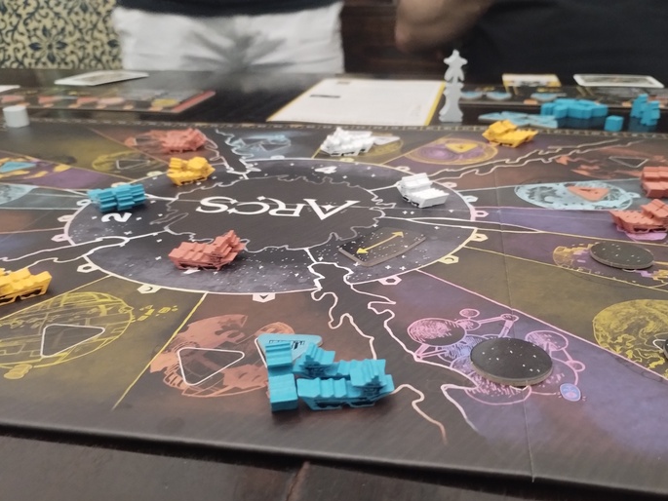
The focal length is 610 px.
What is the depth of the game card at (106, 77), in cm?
78.2
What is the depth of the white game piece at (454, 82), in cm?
56.5
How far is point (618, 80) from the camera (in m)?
0.693
